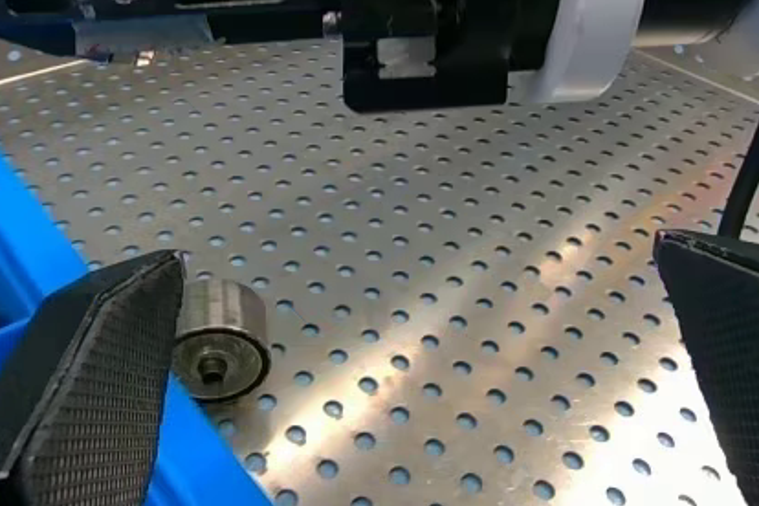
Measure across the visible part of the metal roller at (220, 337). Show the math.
Physical size ≈ 4.0 cm
Opposite edges: (220, 281), (220, 400)
Size in the image = 400 - 281 = 119 px
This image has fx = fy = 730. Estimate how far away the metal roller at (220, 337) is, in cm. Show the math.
Distance = focal length · physical size / size in the image = 730 · 4.0 / 119 = 24.5 cm
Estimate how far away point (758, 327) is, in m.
0.079
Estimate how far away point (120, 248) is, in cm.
30.4
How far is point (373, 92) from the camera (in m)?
0.113
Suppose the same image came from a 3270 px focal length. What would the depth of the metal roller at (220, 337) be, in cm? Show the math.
Distance = focal length · physical size / size in the image = 3270 · 4.0 / 119 = 109.9 cm
